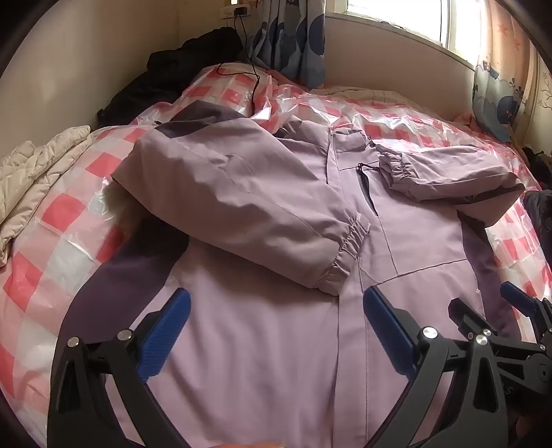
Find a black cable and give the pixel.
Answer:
(257,77)

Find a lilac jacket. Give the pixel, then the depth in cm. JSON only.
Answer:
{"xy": [259, 345], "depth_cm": 16.6}

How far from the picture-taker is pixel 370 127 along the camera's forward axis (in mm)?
534

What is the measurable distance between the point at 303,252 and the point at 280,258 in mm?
23

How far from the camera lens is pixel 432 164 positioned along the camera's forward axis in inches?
12.85

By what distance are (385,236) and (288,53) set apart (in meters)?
0.866

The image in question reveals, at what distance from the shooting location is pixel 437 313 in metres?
0.171

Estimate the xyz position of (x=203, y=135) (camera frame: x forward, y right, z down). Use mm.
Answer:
(243, -96, -125)

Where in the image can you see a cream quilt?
(38, 172)

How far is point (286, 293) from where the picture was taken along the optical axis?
0.667 feet

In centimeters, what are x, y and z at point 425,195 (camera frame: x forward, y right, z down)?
(29.4, 25.2, -6.2)

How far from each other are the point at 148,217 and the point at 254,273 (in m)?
0.163

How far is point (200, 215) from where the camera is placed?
20.6cm

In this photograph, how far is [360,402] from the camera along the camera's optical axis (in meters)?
0.123

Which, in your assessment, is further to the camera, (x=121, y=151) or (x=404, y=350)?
(x=121, y=151)

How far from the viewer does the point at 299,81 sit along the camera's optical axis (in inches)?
30.14

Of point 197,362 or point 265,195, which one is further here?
point 265,195

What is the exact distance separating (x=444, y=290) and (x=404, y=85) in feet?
3.464

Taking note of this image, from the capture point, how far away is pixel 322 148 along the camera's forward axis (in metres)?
0.408
